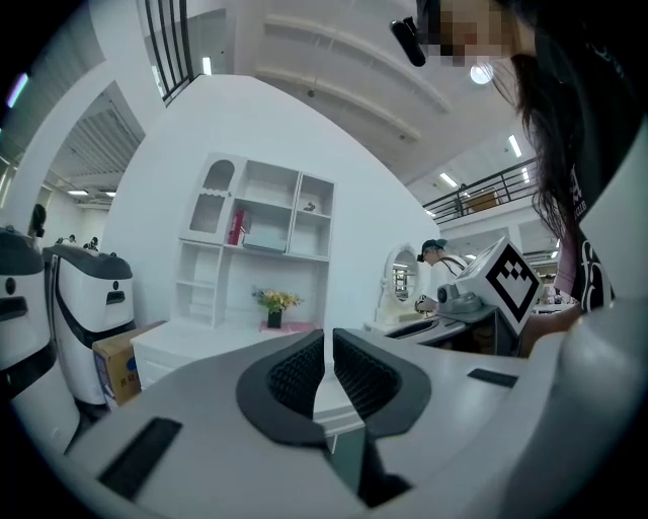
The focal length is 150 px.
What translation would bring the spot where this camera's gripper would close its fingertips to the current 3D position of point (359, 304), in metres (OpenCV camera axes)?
(0.307, 0.385, 1.265)

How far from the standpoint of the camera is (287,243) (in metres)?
0.955

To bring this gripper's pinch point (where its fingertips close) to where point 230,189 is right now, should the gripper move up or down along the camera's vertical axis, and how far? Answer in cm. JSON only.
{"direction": "up", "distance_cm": 49.4}

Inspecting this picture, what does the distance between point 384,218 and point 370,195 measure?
0.972 feet

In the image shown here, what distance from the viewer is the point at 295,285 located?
1.170 m

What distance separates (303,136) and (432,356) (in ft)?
6.042

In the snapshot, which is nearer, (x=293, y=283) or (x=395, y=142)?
(x=293, y=283)

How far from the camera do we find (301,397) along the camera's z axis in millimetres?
75

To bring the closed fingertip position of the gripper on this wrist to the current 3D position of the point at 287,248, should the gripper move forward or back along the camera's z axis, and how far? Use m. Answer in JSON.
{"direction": "forward", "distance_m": 0.840}

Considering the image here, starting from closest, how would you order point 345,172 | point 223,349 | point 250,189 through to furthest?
point 223,349
point 250,189
point 345,172

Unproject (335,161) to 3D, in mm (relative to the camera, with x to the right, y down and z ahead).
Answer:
(98, -996, 1435)

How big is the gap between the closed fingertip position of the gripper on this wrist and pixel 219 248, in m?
0.968

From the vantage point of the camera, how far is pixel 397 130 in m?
3.566

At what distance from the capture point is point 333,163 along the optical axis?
1.420m

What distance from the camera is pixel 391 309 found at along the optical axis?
1.431 m

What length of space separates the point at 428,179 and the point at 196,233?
674.4 centimetres

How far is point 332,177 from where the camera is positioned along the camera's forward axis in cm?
139.3

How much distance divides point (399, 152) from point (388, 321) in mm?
5270

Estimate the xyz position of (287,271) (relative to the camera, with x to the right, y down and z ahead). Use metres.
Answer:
(-0.302, 0.105, 1.158)

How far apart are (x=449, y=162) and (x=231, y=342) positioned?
6.040 metres

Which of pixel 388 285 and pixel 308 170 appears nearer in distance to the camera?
pixel 308 170

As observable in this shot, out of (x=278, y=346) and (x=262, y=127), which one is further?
(x=262, y=127)

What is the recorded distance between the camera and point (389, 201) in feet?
5.436

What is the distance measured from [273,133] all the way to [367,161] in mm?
1076

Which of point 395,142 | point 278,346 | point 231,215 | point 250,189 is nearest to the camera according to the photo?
point 278,346

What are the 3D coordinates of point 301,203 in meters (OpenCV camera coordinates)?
(-0.213, -0.466, 1.257)

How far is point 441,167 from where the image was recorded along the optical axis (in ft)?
12.820
